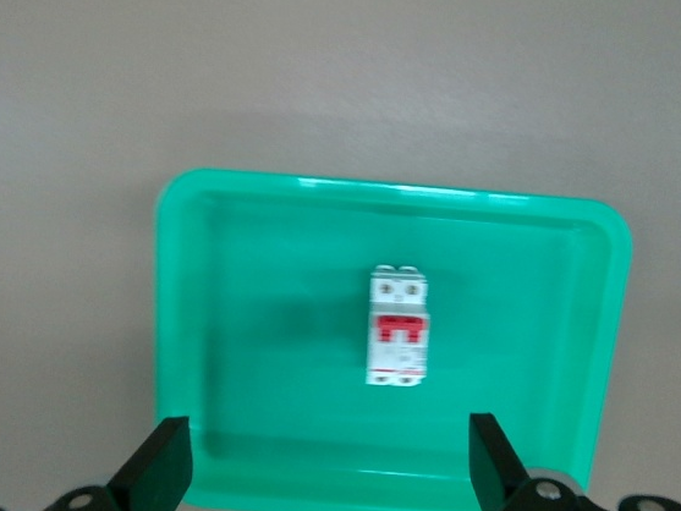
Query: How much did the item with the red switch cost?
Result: I can't tell its price from the photo.
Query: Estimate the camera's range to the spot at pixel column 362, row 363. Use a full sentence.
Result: The distance between the lens and the spot at pixel column 362, row 363 is 15.0 in.
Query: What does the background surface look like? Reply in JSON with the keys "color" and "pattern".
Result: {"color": "grey", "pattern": "plain"}
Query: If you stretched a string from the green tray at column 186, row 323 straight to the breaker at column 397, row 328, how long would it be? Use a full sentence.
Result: The segment joining the green tray at column 186, row 323 and the breaker at column 397, row 328 has a length of 6.5 in.
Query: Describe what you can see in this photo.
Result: A green rectangular tray sits on a plain grey surface, with a white circuit breaker that has a red switch lying inside it. Two black gripper fingers reach in from the bottom edge of the picture.
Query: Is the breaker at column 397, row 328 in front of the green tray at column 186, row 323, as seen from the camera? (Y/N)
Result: Y
